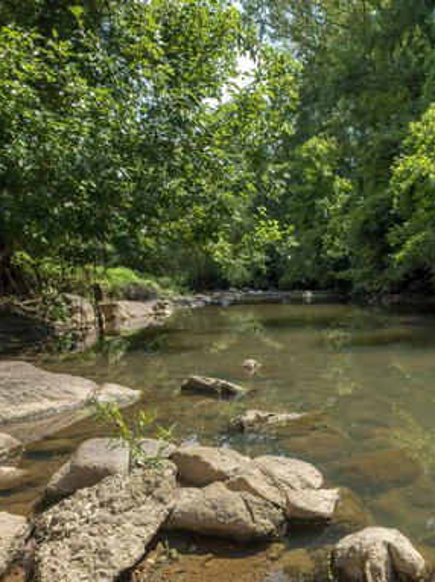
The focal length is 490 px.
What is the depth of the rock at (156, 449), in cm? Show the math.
Edge pixels: (140, 447), (177, 448)
Actual size: about 25.9 cm
Apparent size = sqrt((177 - 140)^2 + (448 - 447)^2) = 37 px
Depth = focal length * actual size / apparent size = 490 * 25.9 / 37 = 343.0 cm
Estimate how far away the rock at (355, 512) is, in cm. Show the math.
Edge pixels: (346, 487), (346, 533)
Actual size: about 27.8 cm
Apparent size = 533 - 487 = 46 px
Depth = focal length * actual size / apparent size = 490 * 27.8 / 46 = 296.1 cm
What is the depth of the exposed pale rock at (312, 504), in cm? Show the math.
Edge pixels: (285, 503), (338, 503)
Actual size: about 31.8 cm
Apparent size = 338 - 285 = 53 px
Depth = focal length * actual size / apparent size = 490 * 31.8 / 53 = 294.0 cm
